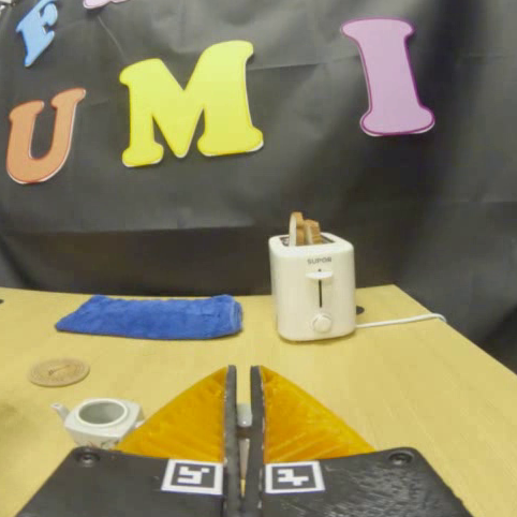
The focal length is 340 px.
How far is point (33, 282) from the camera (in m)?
0.884
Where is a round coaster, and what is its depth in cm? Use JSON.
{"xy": [57, 372], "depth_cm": 38.3}
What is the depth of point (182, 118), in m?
0.784
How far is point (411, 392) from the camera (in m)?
0.311
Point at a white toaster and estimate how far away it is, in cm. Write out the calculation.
Position in the image: (310, 267)
Edge pixels: (272, 288), (354, 285)
Size in the image = √((354 - 272)² + (288 - 285)²) = 82 px
Physical size ≈ 12.8 cm
Distance = focal length × physical size / size in the image = 340 × 12.8 / 82 = 53.1 cm
